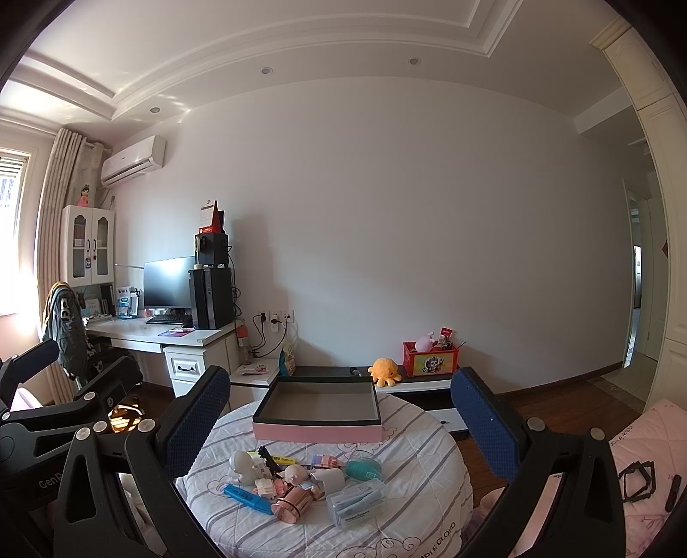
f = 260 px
camera range to pixel 269,110 (m): 1.66
pixel 177,307 depth estimate (m): 1.66
estimated depth of pixel 391,414 (m): 0.62
pixel 449,159 distance from lens (m): 1.61
